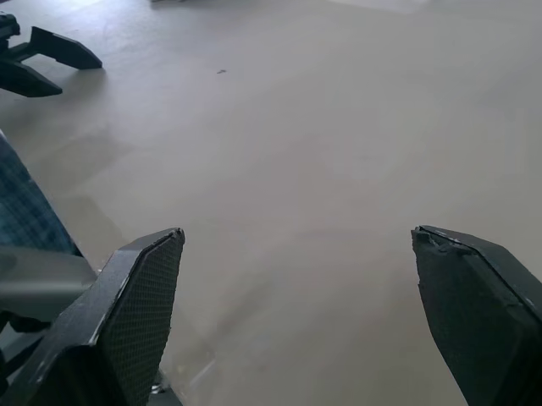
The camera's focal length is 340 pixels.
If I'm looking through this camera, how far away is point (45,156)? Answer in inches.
10.6 in

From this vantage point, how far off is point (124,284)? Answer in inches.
2.5 in

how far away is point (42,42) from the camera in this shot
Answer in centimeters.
34.0 cm

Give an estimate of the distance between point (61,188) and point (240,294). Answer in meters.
0.173 m

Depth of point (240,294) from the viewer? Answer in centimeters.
14.8 cm

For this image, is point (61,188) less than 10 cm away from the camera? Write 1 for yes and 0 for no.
0

